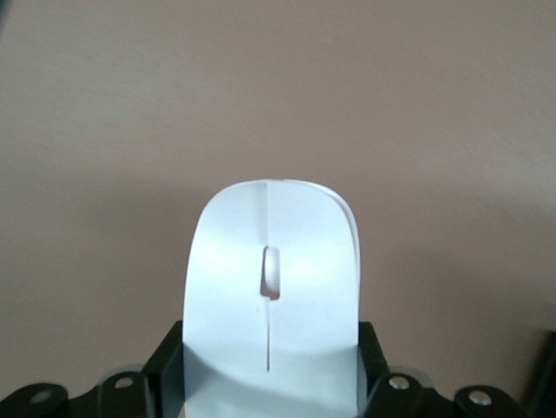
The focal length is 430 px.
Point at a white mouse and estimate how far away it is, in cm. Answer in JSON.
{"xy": [272, 296], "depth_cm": 13.6}
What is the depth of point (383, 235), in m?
0.328
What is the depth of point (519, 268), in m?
0.317
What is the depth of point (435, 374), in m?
0.323
